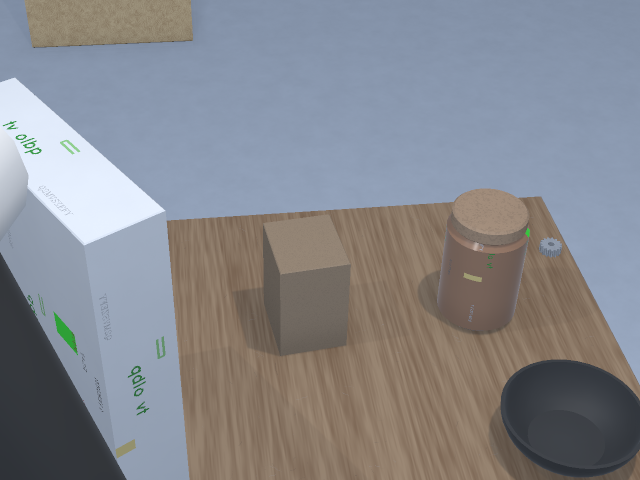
distance camera the gear at pixel (550,247)
Answer in centimeters. Answer: 104.0 centimetres
The jar at pixel (483,259) — depth? Answer in centimeters. Answer: 89.2 centimetres
What's the z-distance of the box at pixel (306,284) from the camera? Answer in centimeters. Answer: 87.4 centimetres
how far away is the bowl at pixel (571,417) from the camera in this shot
Answer in centimeters. Answer: 86.6 centimetres
Would the point at (458,178) be farther from the viewpoint than the point at (326,257)? Answer yes or no. Answer: yes
Find the depth of the point at (87,237). Answer in centimeters. Answer: 56.9 centimetres
Now find how far the gear at pixel (550,247) is from the box at pixel (306,284). Answer in centimeters. Answer: 29.9 centimetres
